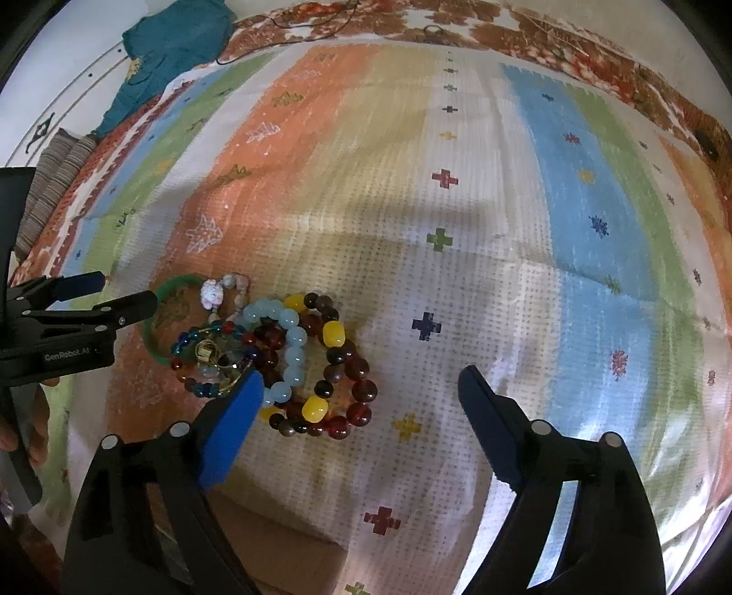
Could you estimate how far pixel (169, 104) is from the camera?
36.3 cm
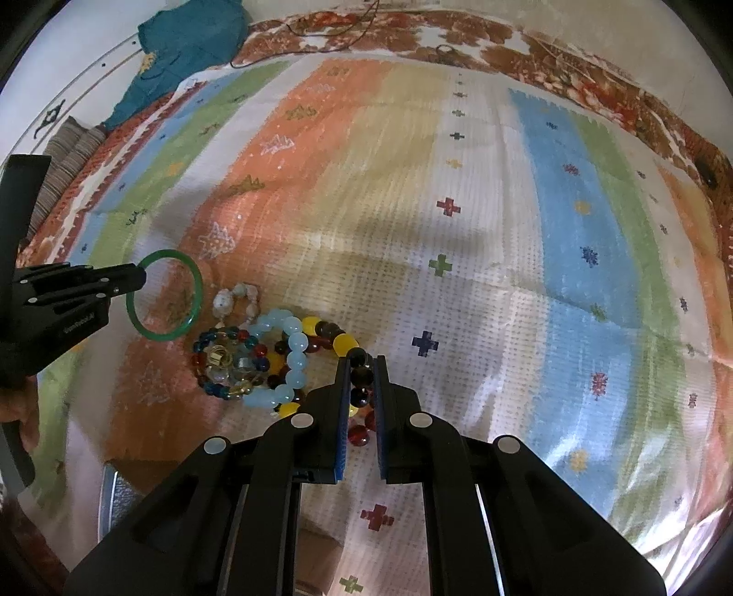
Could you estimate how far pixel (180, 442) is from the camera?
15.5 cm
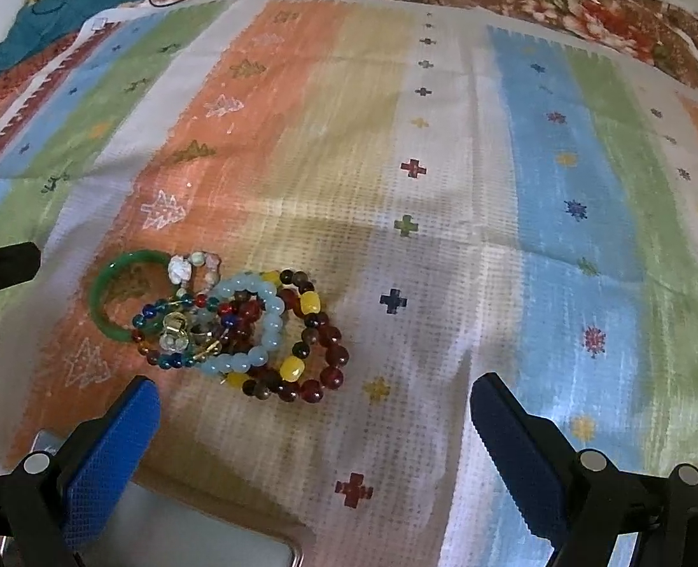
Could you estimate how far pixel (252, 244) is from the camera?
26.7 cm
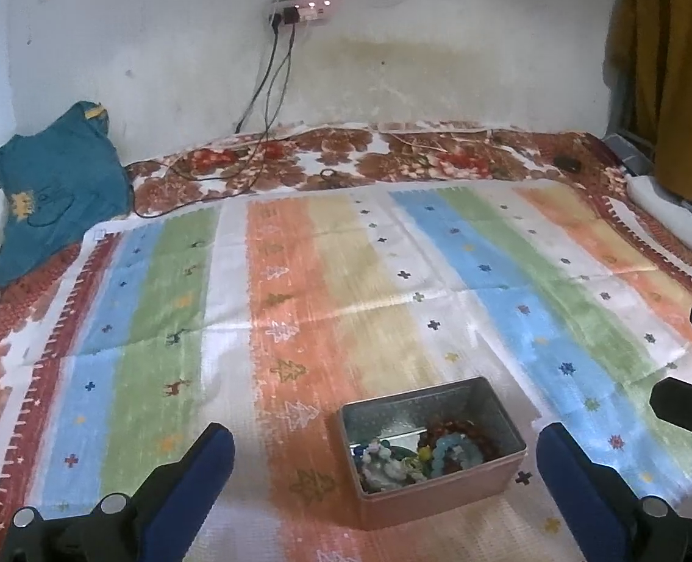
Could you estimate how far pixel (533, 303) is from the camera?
50.7 cm
